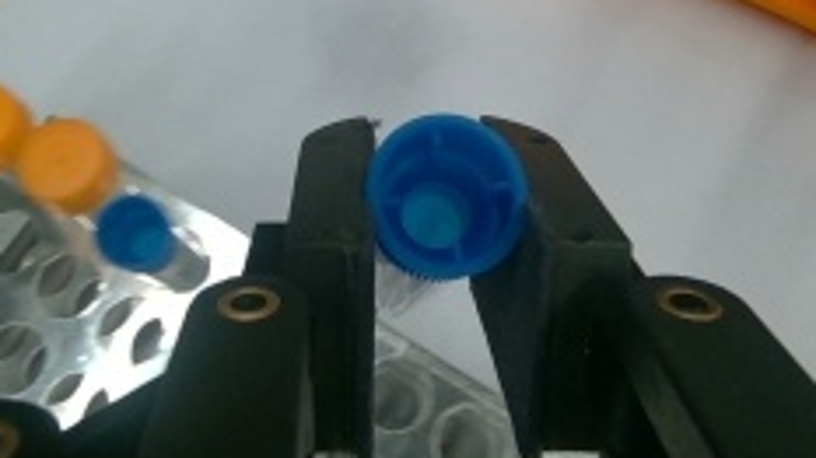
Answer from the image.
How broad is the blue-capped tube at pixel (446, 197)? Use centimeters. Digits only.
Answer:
1.7
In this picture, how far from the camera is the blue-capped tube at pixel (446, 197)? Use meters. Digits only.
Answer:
0.084
